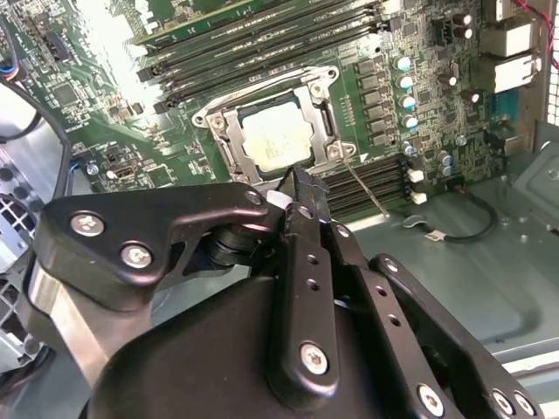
A string stretched from point (180, 92) to point (13, 329) would measure 0.189 m.
Of point (460, 202) and point (242, 336), the one with the larger depth is point (460, 202).
Straight-line distance, point (134, 152) to point (489, 102): 0.253 m.
The distance between the lens and point (13, 329) is 0.224 m.
The photo places point (489, 102) at a depth of 0.240 m.
Relative to the camera, point (180, 92) sits at a depth of 0.223 m.
